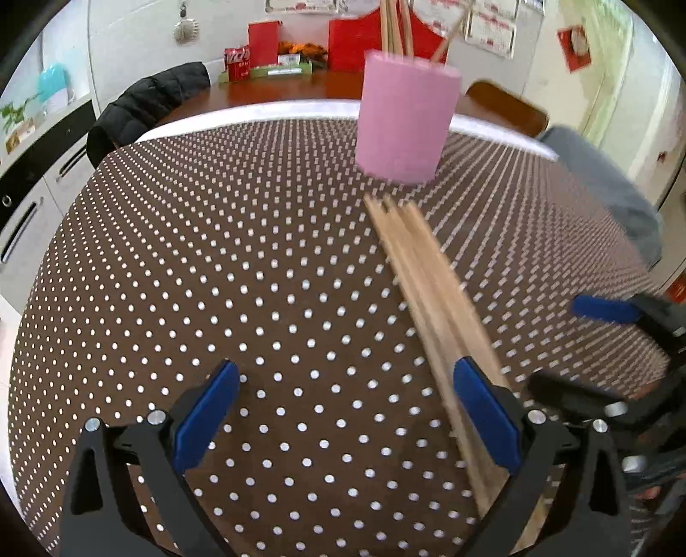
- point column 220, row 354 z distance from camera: 0.115 m.
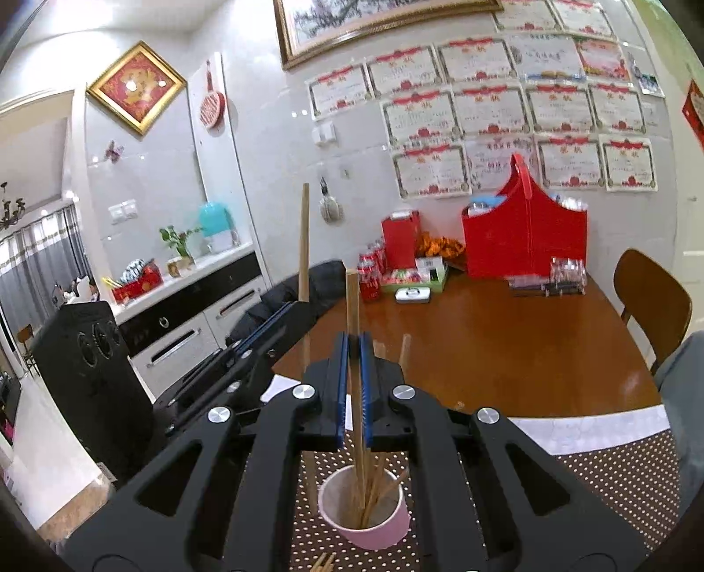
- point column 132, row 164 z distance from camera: 1.003 m.
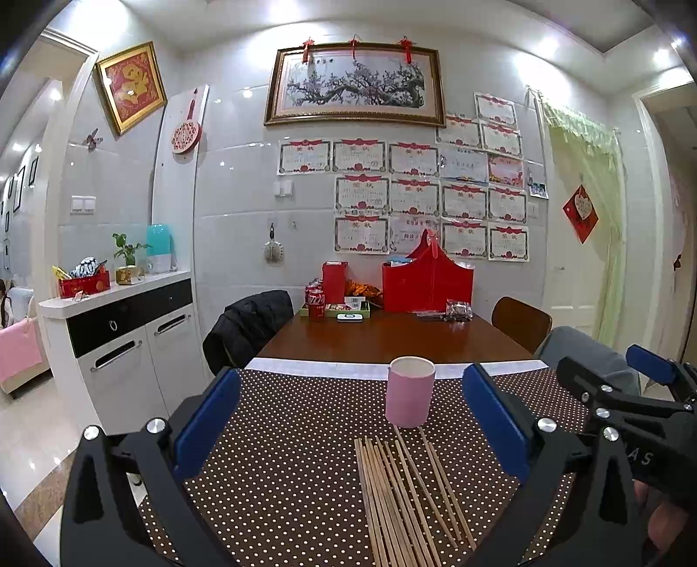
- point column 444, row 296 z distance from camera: 1.163 m.
